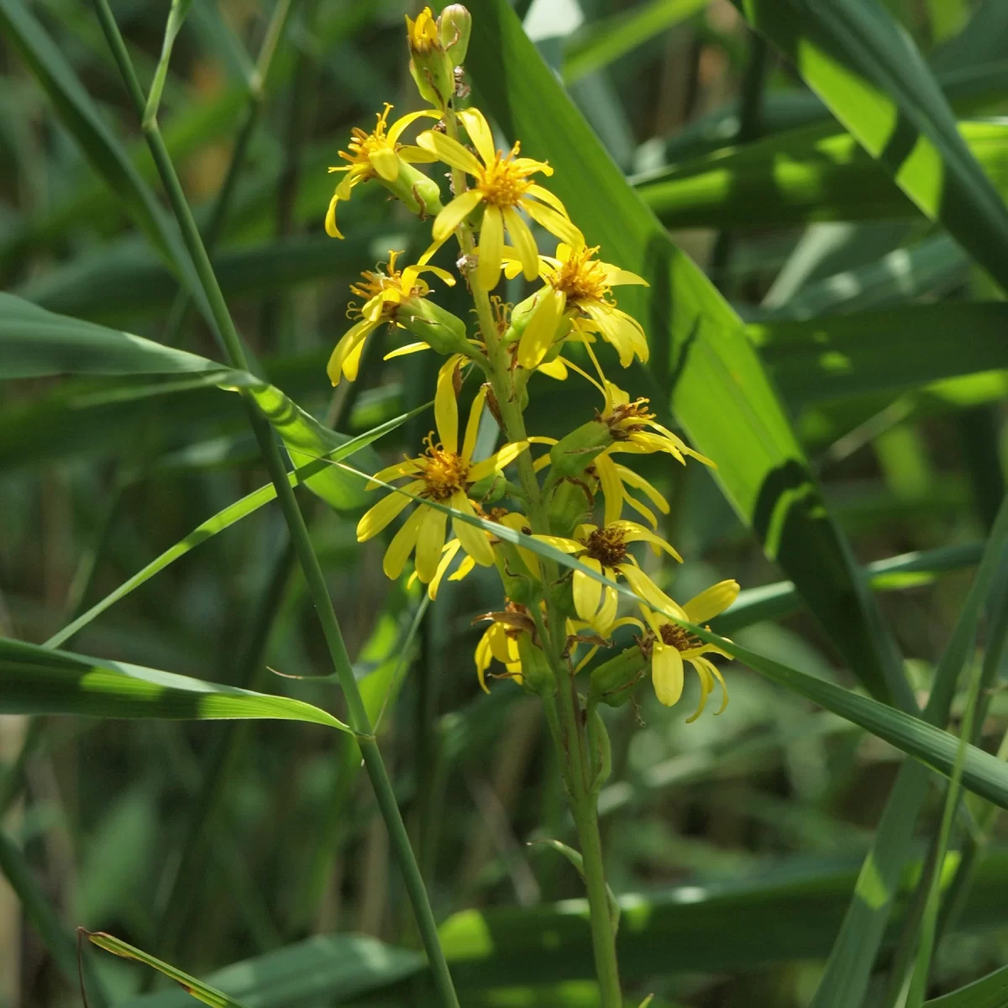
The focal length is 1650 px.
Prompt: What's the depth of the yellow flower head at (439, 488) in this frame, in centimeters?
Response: 24.6 cm

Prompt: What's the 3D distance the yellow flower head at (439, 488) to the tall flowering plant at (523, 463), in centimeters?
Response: 1.4 cm

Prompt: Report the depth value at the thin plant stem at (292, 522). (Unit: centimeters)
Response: 23.5 cm

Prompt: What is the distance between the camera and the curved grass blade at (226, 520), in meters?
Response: 0.240 m

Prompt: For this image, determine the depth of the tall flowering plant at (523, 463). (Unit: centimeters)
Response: 24.0 cm

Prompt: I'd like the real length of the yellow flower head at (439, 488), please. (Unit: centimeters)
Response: 3.4 cm

